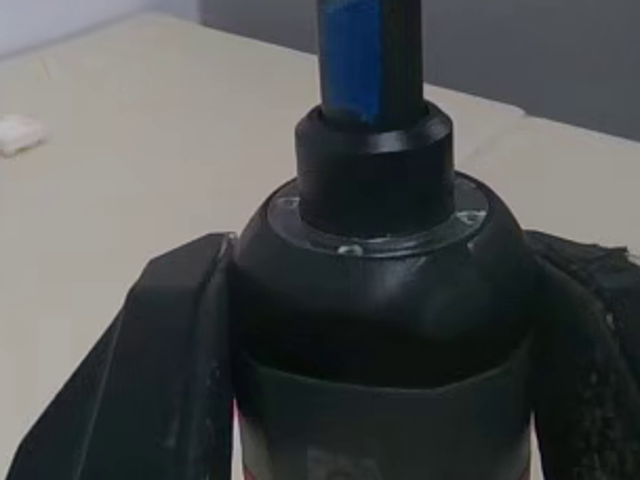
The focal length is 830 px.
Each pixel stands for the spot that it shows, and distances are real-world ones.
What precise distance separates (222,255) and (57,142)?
500mm

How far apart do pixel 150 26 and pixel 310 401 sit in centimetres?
76.8

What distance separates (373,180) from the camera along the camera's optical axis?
0.263 feet

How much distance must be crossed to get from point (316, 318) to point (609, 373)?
0.087 ft

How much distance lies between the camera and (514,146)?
551 mm

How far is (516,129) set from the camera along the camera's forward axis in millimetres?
576

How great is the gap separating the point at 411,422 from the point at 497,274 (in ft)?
0.054

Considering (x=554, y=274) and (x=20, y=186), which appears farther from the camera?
(x=20, y=186)

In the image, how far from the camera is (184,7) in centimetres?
85.3

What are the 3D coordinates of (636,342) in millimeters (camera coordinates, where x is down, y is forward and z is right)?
(9, 71, 27)

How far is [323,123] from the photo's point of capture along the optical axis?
0.084 metres

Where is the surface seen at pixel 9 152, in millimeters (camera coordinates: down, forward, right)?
(-57, 538, -203)

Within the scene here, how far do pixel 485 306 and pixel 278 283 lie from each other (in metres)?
0.020

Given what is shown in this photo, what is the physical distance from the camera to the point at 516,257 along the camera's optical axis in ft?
0.278

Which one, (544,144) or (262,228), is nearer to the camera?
(262,228)

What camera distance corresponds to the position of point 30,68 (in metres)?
0.688

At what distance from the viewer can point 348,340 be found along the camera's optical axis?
79mm

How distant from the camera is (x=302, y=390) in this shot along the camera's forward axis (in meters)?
0.083

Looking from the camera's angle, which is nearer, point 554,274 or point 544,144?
point 554,274

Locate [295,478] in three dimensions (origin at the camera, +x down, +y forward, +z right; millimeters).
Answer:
(25, 89, -3)
